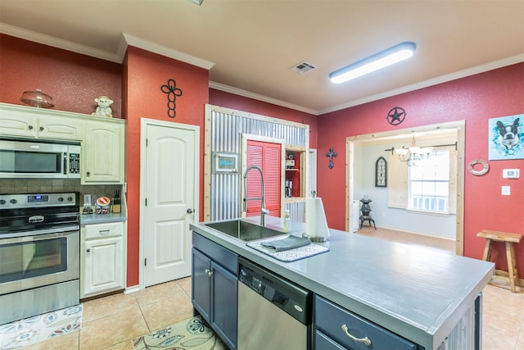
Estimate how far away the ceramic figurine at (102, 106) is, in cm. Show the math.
Edges: (91, 114), (112, 114)
Actual span ≈ 26.1 cm
Apparent span = 112 − 91 = 21 px
Focal length ≈ 230 px
Depth = focal length × actual span ÷ apparent span = 230 × 26.1 ÷ 21 = 285.9 cm
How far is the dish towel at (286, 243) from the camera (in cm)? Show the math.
Edges: (265, 247), (307, 238)
Actual span ≈ 29.0 cm
Apparent span = √((307 − 265)² + (247 − 238)²) = 43 px
Depth = focal length × actual span ÷ apparent span = 230 × 29.0 ÷ 43 = 155.1 cm
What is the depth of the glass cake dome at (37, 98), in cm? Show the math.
Edges: (20, 98), (53, 102)
Actual span ≈ 36.6 cm
Apparent span = √((53 − 20)² + (102 − 98)²) = 33 px
Depth = focal length × actual span ÷ apparent span = 230 × 36.6 ÷ 33 = 255.1 cm
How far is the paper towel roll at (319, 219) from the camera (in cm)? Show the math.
Edges: (317, 197), (317, 241)
Actual span ≈ 32.4 cm
Apparent span = 241 − 197 = 44 px
Depth = focal length × actual span ÷ apparent span = 230 × 32.4 ÷ 44 = 169.4 cm
